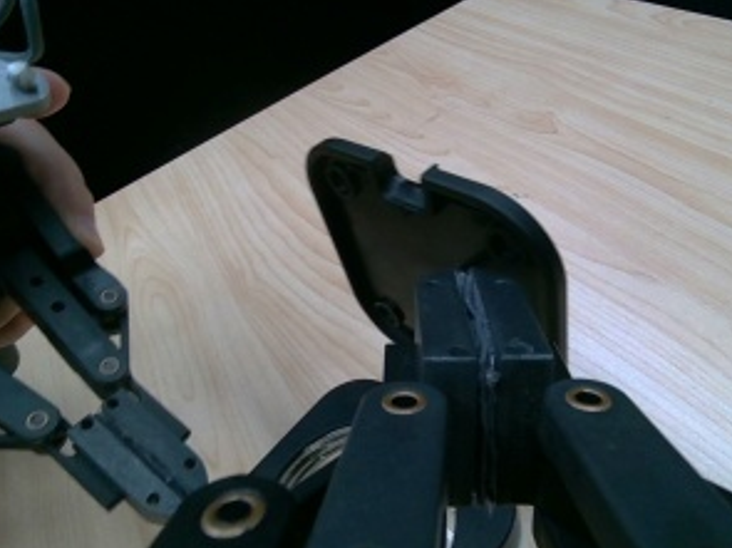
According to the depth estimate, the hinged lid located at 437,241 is 12.2 centimeters from the camera.
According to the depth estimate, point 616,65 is 40.1 centimeters from the camera.
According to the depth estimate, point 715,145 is 31.4 centimeters from the camera.
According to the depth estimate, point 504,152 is 37.0 centimeters from the camera.
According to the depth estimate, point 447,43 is 50.4 centimeters from the camera.
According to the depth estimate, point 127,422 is 15.5 centimeters from the camera.
